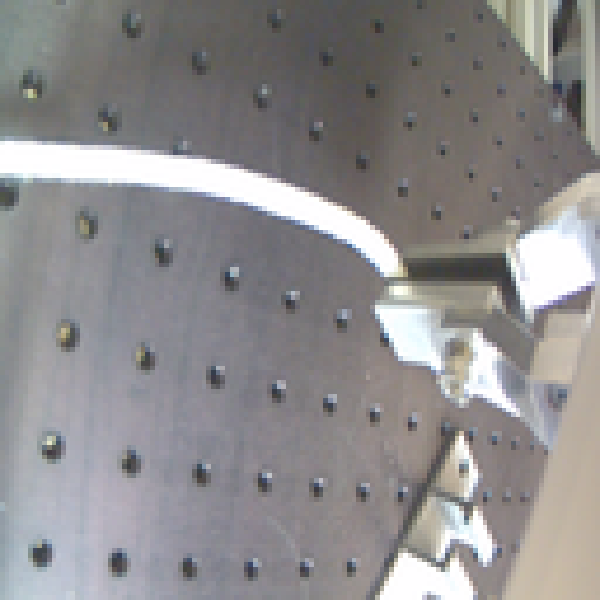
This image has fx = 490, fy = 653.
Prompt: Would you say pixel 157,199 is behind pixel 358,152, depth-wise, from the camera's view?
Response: no

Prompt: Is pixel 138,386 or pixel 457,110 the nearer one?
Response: pixel 138,386

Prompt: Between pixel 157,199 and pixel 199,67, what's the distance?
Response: 3.6 centimetres

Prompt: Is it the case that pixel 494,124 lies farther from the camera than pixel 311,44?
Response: yes

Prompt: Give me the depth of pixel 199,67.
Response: 15.0 centimetres

